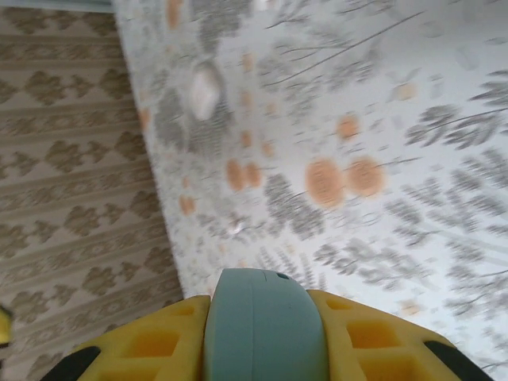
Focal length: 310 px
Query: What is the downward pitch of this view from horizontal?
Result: Roughly 31 deg
